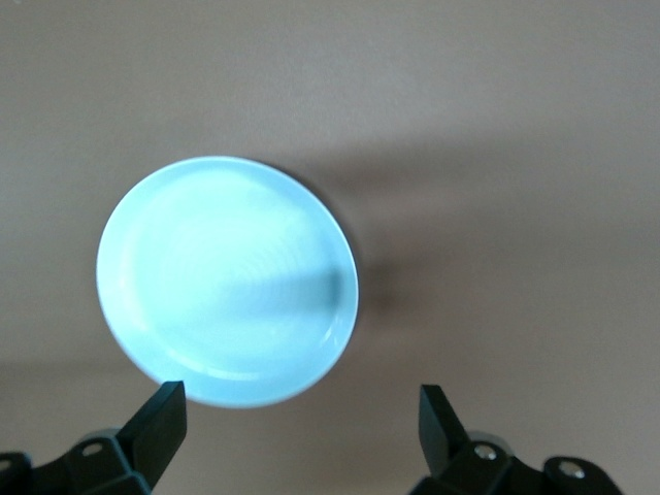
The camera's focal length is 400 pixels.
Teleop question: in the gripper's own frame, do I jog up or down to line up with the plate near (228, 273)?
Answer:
Up.
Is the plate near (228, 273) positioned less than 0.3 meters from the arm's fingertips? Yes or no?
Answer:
Yes.
